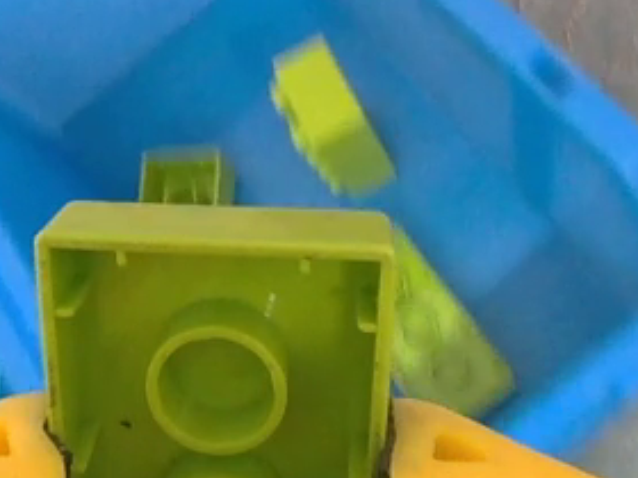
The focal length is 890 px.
As far as I can tell, the surface at 14,23 is 0.31 m from the camera.
The surface at 44,287 sits 0.08 m from the camera.
The depth offset of the surface at 92,174 relative to the surface at 181,276 is 0.29 m.
Of the surface at 251,105 and the surface at 377,326, the camera is closer to the surface at 377,326.
The camera is separated from the surface at 153,139 by 0.37 m.
